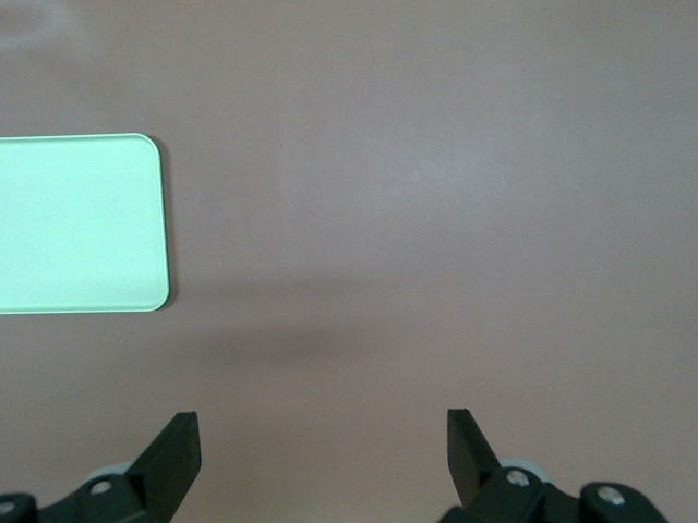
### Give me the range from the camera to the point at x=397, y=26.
About 23.3 in.

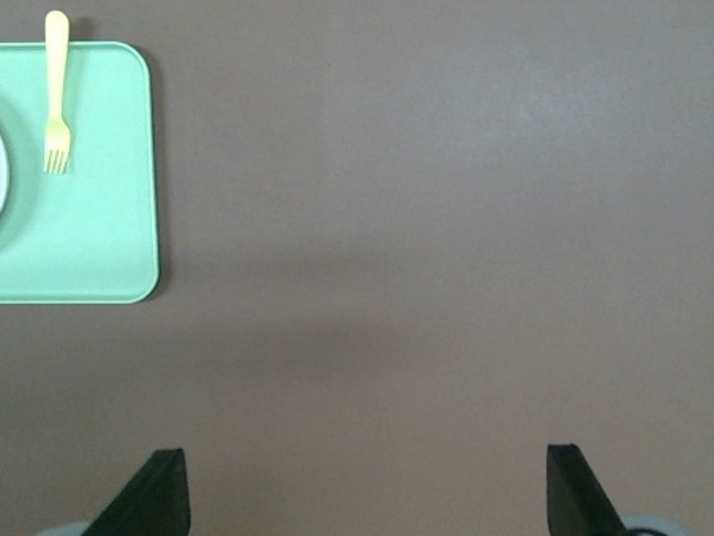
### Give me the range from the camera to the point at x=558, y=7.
About 22.6 in.

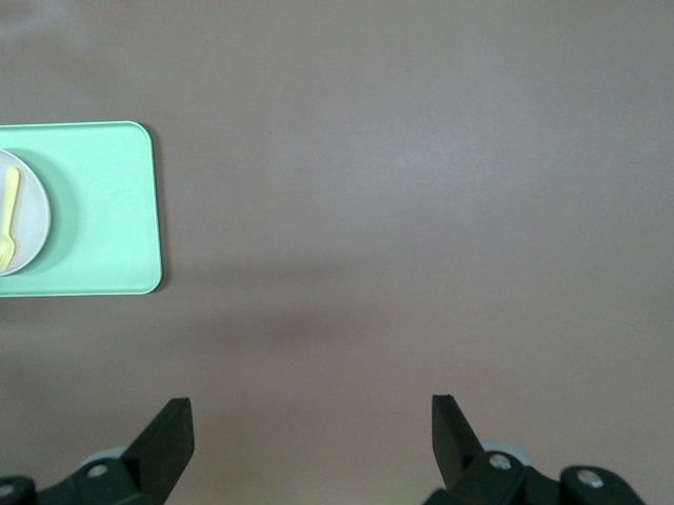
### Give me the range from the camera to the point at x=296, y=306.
About 25.1 in.

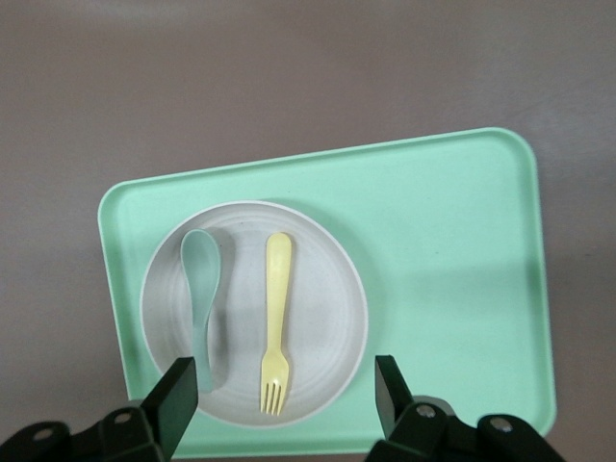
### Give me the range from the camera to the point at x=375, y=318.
About 12.8 in.

